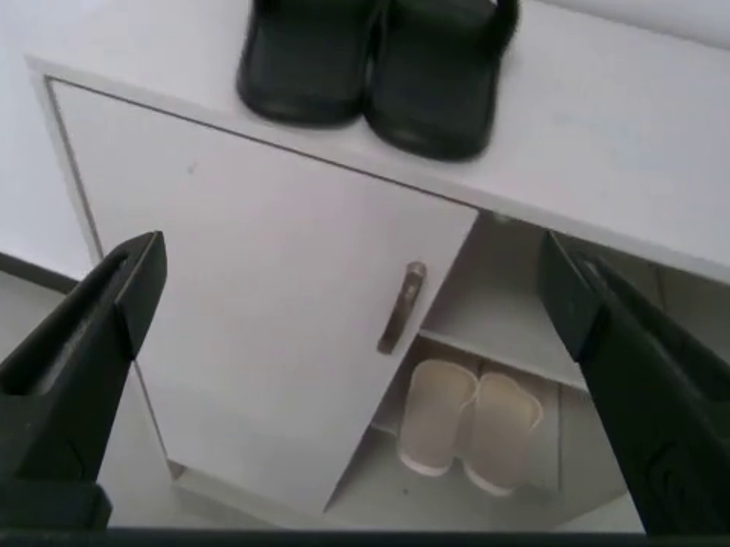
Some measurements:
Query: Depth reading at the metal handle seen at (402,309)? Tell me briefly.
Result: About 378 mm from the camera.
Query: Work out how far point (709,215) is from the metal handle seen at (402,309). Tell me briefly.
Result: Best guess: 203 mm.
Query: How far does the camera sit from point (709,215)? Tell me briefly.
Result: Depth: 327 mm.
Query: What distance separates point (199,322) from the camera? Tell me briefly.
Result: Roughly 458 mm from the viewpoint.
Query: Of point (60,365) and point (648,132), which is a longer way from the camera? Tell me briefly.
Result: Probably point (648,132).
Query: Depth check: is point (76,409) in front of point (317,295) from the camera's point of view? True or false?
Result: True
Query: What distance is there between point (76,409) and point (317,295)? Tell me briefly.
Result: 323 mm
Query: Say the depth of point (23,391). Tell me briefly.
Result: Close to 76 mm.
